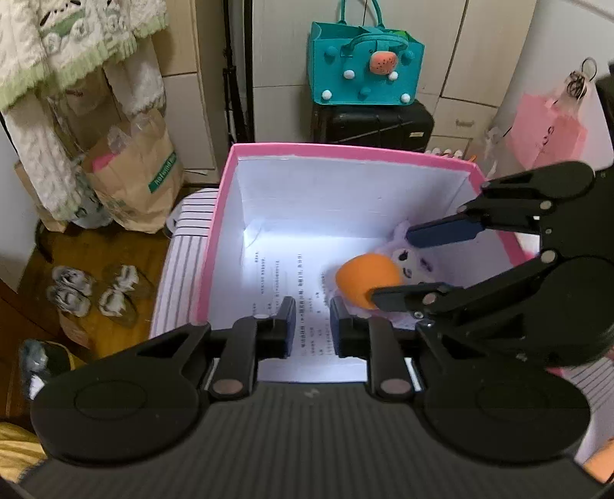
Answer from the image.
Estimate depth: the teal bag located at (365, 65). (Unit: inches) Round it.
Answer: Roughly 24 in from the viewpoint.
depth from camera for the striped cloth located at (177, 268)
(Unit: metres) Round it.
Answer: 0.25 m or so.
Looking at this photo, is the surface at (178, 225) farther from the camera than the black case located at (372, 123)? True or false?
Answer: false
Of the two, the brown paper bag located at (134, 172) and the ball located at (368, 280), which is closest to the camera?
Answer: Should be the ball.
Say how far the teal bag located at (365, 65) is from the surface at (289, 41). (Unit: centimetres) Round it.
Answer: About 26 cm apart.
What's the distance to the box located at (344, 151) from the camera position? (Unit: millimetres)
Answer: Looks like 208 mm.
